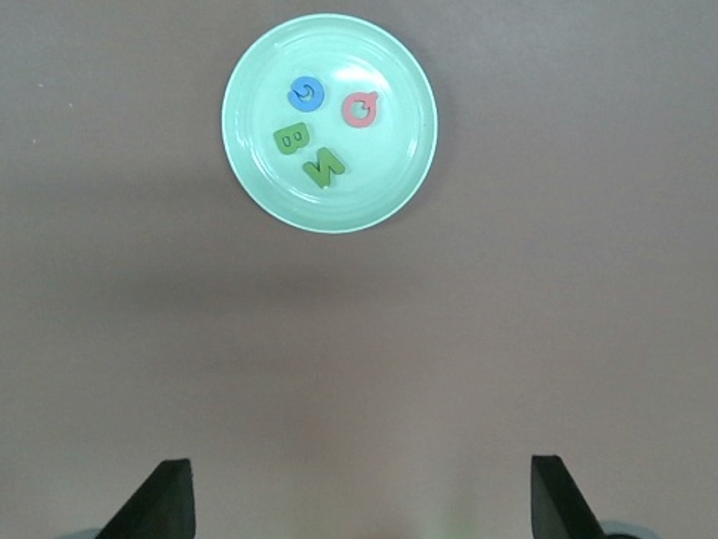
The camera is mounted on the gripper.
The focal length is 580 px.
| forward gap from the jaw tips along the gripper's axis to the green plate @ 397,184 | 41 cm |
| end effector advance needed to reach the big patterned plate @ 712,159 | no big patterned plate visible |
